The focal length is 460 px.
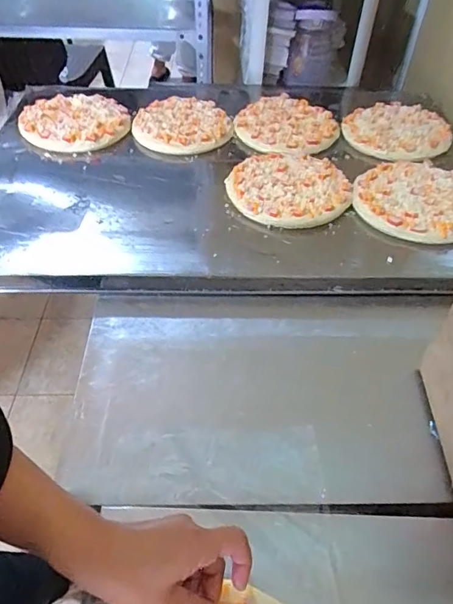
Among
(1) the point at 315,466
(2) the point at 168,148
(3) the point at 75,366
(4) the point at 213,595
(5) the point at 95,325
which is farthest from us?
(3) the point at 75,366

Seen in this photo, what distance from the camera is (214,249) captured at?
69.5cm

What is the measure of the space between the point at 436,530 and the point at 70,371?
1.240 meters

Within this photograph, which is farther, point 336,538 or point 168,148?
point 168,148

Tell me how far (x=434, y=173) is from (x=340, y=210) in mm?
191

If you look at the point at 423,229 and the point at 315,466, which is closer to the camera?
the point at 315,466

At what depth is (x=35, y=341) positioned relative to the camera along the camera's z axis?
5.030 ft

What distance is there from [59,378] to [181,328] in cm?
99.3

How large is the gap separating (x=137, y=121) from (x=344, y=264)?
19.85 inches

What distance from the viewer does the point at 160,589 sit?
0.319 m

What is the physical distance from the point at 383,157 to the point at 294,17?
0.477 meters

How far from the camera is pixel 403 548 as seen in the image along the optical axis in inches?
17.31

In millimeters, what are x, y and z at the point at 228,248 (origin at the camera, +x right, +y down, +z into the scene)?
(2, -80, 691)

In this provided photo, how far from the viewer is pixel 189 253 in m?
0.761

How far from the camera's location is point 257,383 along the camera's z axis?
54.7 centimetres

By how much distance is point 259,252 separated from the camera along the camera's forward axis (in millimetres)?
679

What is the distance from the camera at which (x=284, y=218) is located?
70.6 centimetres

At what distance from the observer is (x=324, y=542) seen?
0.437 meters

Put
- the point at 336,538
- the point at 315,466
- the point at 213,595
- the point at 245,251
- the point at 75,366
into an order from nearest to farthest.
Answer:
the point at 213,595, the point at 336,538, the point at 315,466, the point at 245,251, the point at 75,366

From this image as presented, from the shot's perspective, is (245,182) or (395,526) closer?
(395,526)

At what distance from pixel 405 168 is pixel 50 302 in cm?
123.1

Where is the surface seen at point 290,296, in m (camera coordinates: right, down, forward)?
(0.090, -0.007, 0.652)

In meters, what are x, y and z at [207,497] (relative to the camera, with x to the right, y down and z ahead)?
(-0.019, 0.197, 0.463)
